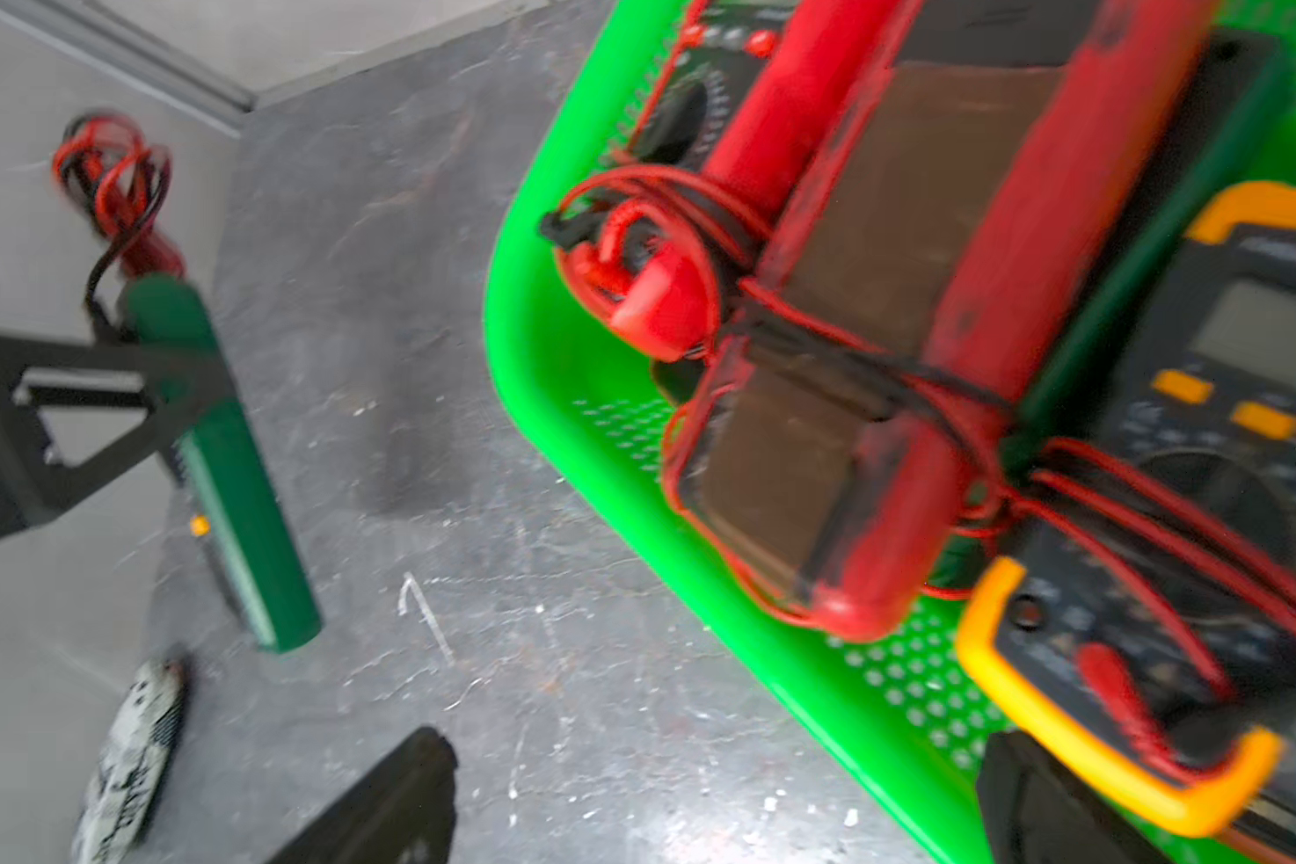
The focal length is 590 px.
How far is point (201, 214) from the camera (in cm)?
60.4
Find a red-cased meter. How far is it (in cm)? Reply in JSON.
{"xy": [950, 216], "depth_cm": 15.0}
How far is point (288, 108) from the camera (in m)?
0.53
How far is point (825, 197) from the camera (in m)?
0.18
